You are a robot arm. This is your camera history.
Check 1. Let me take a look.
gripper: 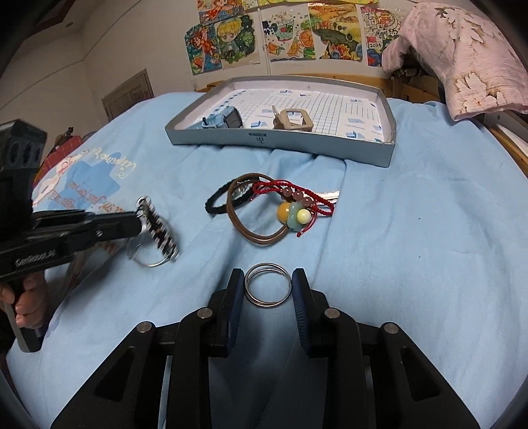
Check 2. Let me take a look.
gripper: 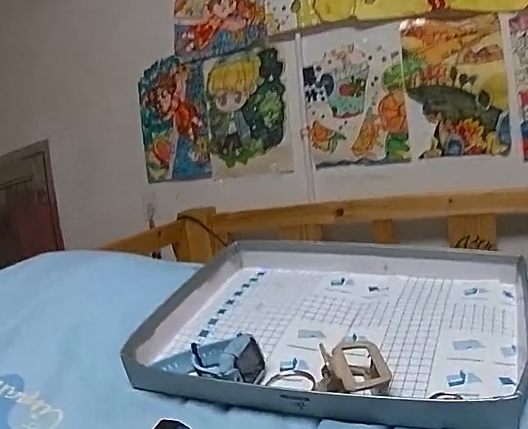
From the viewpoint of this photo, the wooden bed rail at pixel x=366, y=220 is 1.25 m away.
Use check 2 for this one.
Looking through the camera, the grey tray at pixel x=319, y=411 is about 0.35 m away.
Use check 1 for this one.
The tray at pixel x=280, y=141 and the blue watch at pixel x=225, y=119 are 0.09 m apart.
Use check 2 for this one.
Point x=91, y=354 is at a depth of 0.49 m.
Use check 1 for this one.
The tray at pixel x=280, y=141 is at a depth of 0.23 m.
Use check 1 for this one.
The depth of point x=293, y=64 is 0.85 m.
